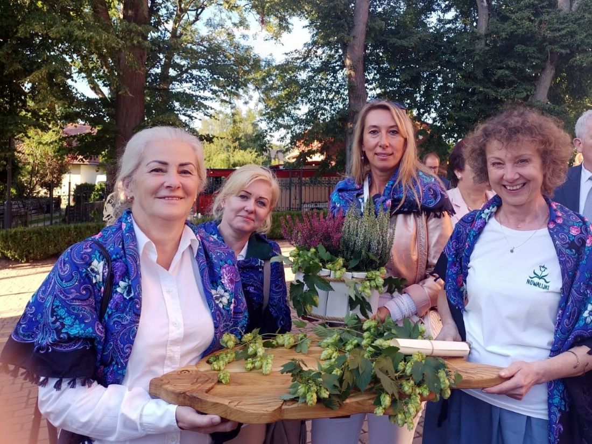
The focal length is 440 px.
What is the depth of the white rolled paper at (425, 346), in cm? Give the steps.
Endpoints: (391, 344), (469, 349)
Real size ≈ 28.7 cm
Size in the image = √((469 − 391)² + (349 − 344)²) = 78 px
Distance = focal length × real size / size in the image = 440 × 28.7 / 78 = 161.9 cm
